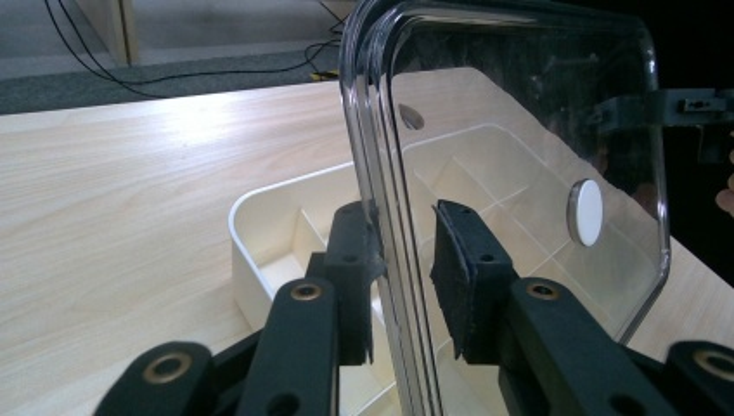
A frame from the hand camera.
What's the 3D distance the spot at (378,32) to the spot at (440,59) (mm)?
61 millimeters
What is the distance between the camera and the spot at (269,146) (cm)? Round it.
36 centimeters
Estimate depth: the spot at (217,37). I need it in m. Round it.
1.58 meters
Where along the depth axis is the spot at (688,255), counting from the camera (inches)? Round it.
19 inches
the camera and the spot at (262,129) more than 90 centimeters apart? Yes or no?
no
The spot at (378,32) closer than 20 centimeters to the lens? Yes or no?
yes
